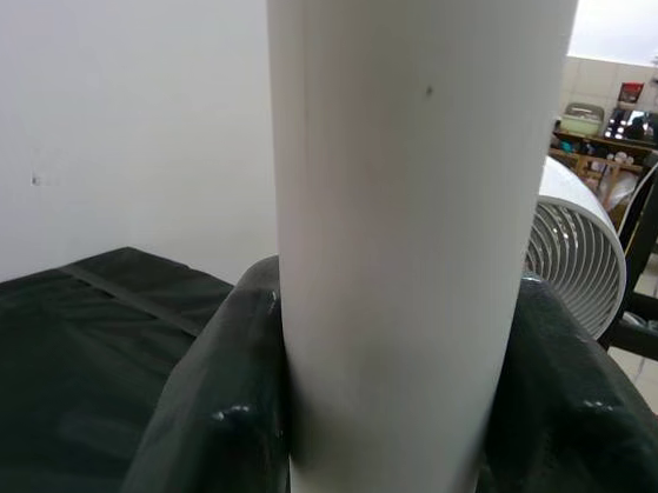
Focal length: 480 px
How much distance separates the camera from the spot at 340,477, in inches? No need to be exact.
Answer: 3 in
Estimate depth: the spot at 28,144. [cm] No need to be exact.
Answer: 49 cm
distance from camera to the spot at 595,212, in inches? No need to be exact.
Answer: 19 in
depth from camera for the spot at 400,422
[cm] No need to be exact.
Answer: 6 cm
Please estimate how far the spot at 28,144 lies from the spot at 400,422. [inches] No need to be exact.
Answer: 22 in
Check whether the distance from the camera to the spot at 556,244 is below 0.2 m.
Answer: no
